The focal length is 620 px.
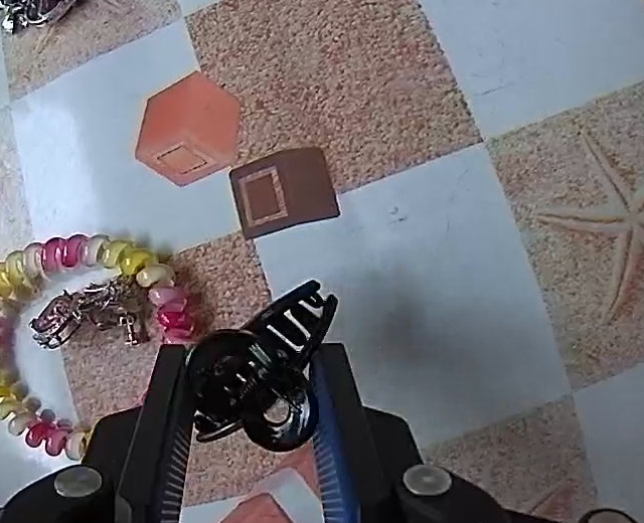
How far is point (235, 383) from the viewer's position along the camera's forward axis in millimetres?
124

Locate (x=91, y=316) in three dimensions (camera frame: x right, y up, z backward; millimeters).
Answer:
(-62, -16, -159)

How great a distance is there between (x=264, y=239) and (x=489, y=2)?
0.292 ft

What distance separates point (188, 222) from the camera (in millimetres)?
162

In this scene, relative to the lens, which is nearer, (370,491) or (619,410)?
(370,491)

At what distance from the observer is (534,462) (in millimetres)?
142

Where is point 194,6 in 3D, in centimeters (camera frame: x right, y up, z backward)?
(-3.6, 7.5, -16.8)

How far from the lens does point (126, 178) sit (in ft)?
0.546

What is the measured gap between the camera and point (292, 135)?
160 millimetres

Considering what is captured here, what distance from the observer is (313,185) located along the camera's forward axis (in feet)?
0.517

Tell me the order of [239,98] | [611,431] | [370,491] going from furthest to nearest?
[239,98] → [611,431] → [370,491]

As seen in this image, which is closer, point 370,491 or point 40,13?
point 370,491

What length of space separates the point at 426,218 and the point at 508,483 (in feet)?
0.228

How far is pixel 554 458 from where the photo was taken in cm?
14.1

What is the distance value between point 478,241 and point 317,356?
0.183 ft

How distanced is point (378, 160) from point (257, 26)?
0.052 m

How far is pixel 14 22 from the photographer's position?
176mm

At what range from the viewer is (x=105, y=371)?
0.533ft

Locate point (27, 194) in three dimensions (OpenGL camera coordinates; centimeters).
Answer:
(-8.9, 1.9, -17.2)

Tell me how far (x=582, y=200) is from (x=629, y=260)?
0.064 ft

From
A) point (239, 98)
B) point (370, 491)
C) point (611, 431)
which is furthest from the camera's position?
point (239, 98)

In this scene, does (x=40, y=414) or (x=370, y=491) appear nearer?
(x=370, y=491)
